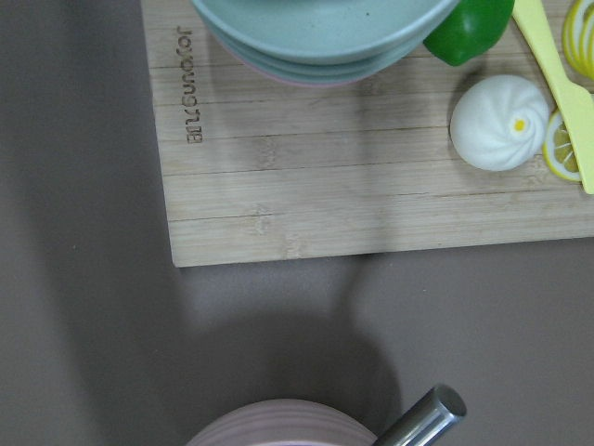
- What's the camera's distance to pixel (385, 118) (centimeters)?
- Roughly 28.6 cm.
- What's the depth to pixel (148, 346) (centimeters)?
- Somewhere near 32.3 cm.
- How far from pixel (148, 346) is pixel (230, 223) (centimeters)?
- Roughly 11.8 cm in a straight line.
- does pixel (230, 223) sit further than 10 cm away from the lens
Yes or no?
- Yes.
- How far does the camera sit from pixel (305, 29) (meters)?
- Looks like 0.212 m.
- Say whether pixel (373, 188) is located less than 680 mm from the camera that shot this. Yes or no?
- Yes.
